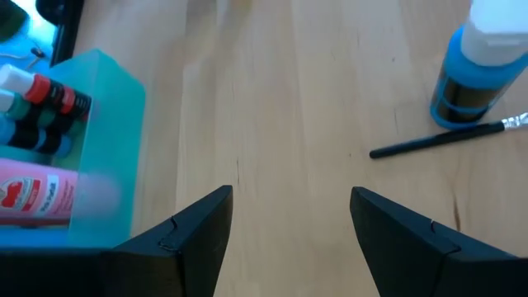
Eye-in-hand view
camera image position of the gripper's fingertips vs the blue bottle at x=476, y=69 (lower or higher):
Lower
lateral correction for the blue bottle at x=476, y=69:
Right
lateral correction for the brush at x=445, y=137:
Right
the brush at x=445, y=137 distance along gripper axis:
8.0 centimeters
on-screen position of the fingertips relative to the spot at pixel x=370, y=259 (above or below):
Above
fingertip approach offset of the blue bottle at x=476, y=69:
3.3 centimeters
